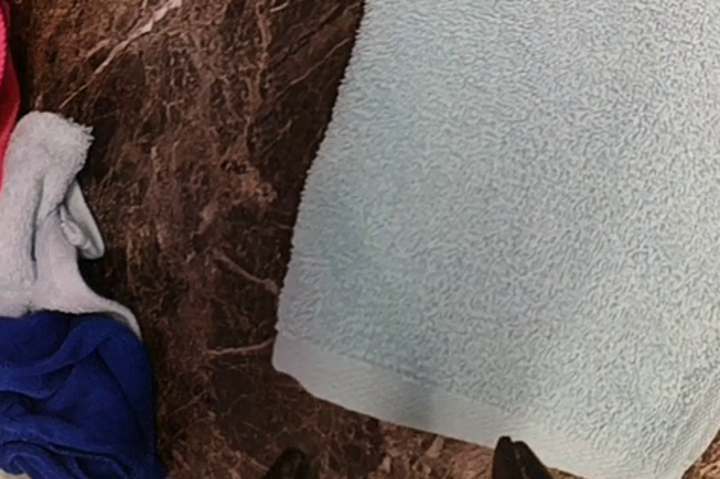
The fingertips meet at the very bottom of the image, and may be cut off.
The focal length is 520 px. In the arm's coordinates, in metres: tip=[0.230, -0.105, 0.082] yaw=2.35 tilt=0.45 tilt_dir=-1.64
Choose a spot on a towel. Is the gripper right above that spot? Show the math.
Towel: pixel (611, 72)
Going straight down, the gripper lands at: (473, 343)
Offset right in the picture ≈ 0.041 m
Offset up in the picture ≈ 0.083 m
Picture right, in the arm's axes = (cos(yaw), sin(yaw)) = (cos(2.35), sin(2.35)) = (-0.703, 0.711)
Picture up, in the arm's axes = (-sin(yaw), cos(yaw)) = (-0.711, -0.703)
Move = offset right * picture right + offset up * picture up = 0.041 * (-0.703, 0.711) + 0.083 * (-0.711, -0.703) = (-0.088, -0.029) m
New position = tip + move = (0.230, -0.105) + (-0.088, -0.029) = (0.142, -0.134) m
Length of the move = sqrt((-0.088)^2 + (-0.029)^2) = 0.093 m
Lined up (within 0.02 m)? 0.093 >= 0.02, so no
